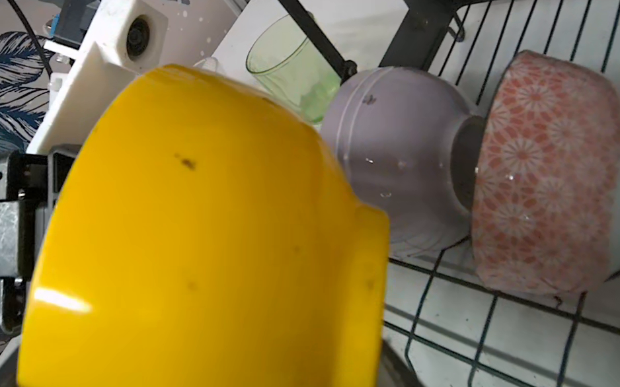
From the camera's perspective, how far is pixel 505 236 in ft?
0.73

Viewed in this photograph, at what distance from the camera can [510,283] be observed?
0.24 metres

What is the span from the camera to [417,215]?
0.27 m

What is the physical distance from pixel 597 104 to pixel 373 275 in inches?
6.45

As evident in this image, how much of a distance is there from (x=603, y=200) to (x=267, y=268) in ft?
0.57

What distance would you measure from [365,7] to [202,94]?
1.682ft

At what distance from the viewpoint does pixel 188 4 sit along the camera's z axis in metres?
0.78

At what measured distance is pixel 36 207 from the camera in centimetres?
16.5

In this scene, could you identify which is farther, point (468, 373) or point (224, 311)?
point (468, 373)

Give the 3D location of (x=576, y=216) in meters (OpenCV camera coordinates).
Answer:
(0.102, 0.005, 0.212)

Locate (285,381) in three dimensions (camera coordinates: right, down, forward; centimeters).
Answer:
(-0.6, 3.1, 8.8)

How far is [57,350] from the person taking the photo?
73 millimetres

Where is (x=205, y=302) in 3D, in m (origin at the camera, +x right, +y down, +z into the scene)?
(-0.019, 0.017, 0.079)

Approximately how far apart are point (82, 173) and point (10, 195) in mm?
107

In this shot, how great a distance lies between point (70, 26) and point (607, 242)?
0.24 metres

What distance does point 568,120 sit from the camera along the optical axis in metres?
0.21

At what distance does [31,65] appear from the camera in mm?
606

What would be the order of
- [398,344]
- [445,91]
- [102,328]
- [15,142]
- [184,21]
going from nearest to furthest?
1. [102,328]
2. [445,91]
3. [398,344]
4. [15,142]
5. [184,21]

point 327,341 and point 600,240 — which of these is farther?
point 600,240

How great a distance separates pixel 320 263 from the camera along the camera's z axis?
0.09 m

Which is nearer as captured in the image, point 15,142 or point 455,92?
point 455,92

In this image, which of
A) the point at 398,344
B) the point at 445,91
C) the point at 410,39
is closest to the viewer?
the point at 445,91
